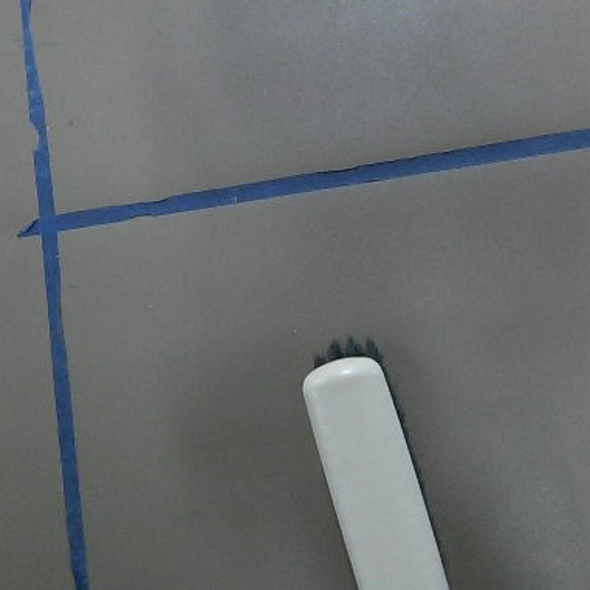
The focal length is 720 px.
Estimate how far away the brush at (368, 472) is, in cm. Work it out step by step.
True span ≈ 3.9 cm
Endpoints: (327, 484), (410, 460)
Span in the image = √((410 - 327)² + (484 - 460)²) = 86 px
Distance from the camera = focal length × true span / span in the image = 720 × 3.9 / 86 = 32.7 cm
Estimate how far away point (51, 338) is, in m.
0.412
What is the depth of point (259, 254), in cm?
39.5
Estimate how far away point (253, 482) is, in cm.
38.6
